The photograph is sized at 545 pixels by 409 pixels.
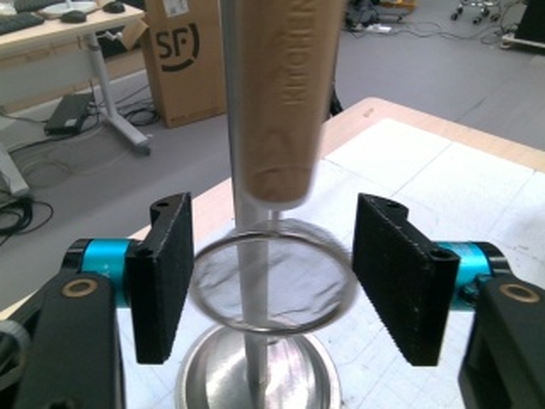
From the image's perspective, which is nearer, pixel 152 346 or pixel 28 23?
pixel 152 346

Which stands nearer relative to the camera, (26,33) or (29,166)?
(26,33)

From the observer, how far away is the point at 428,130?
0.709 m

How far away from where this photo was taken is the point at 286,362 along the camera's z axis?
35.2cm

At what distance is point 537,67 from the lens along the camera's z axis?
8.684 ft

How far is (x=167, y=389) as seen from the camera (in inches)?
12.95

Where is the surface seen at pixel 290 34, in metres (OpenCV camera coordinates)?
(0.004, -0.044, 0.096)

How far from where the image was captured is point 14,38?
3.870 feet

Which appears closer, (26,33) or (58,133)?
(26,33)

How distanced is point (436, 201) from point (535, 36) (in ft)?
9.939

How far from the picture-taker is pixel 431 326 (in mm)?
79

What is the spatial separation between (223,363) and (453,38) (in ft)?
11.488

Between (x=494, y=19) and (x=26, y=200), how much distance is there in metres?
3.940

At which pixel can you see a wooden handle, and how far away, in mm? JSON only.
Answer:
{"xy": [285, 94], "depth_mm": 107}

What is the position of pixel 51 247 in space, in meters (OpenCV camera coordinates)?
(-0.821, 0.162, 1.303)

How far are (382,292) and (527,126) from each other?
7.788 feet

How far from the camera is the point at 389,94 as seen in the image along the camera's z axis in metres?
2.334

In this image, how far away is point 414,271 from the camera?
79mm

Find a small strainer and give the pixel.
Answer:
(269,285)
